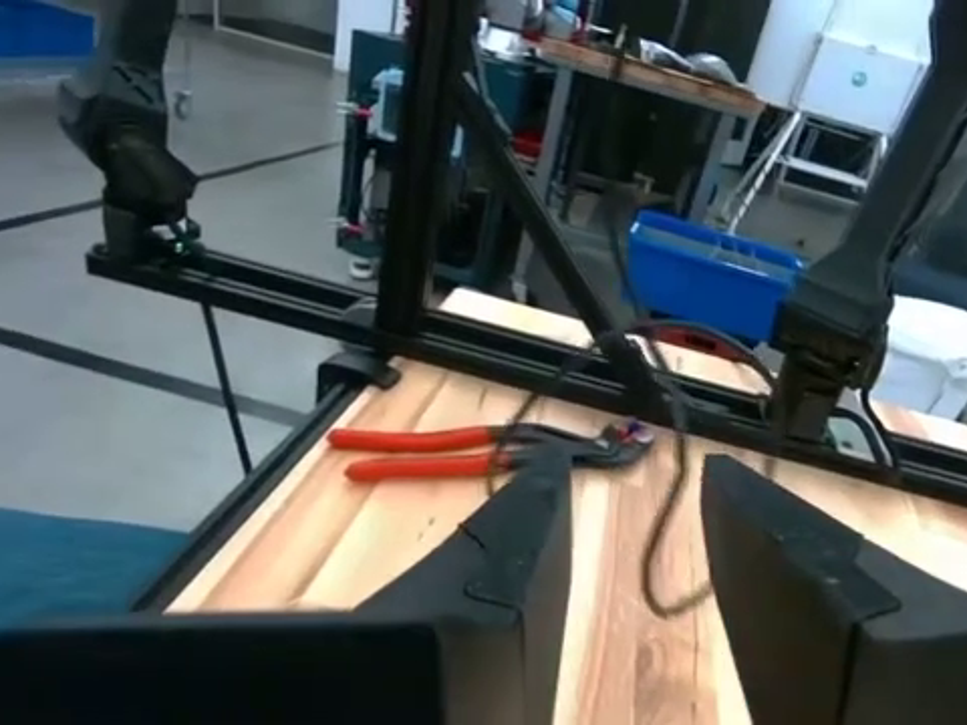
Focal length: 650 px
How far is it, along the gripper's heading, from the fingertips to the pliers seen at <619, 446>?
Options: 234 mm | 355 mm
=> 355 mm
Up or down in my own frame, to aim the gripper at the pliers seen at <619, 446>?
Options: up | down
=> down
